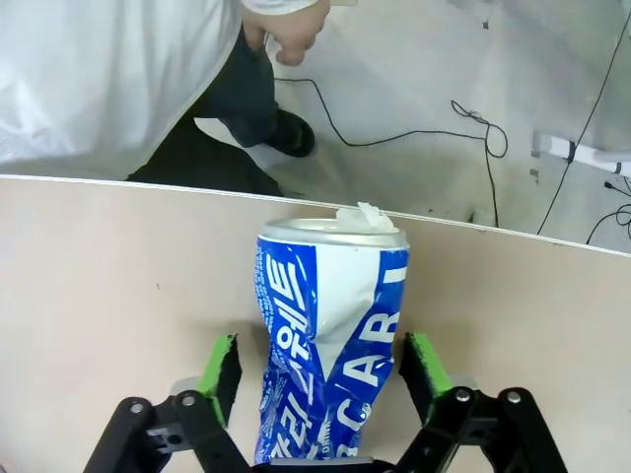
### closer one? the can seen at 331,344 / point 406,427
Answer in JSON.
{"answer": "can seen at 331,344"}

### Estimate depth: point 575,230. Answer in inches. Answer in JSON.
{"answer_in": 36.6}

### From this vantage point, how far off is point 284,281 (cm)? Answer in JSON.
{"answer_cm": 11.0}

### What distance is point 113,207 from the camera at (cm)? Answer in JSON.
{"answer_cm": 15.8}

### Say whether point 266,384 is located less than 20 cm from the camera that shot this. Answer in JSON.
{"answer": true}

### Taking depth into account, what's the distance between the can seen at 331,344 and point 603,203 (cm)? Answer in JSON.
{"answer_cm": 126.1}

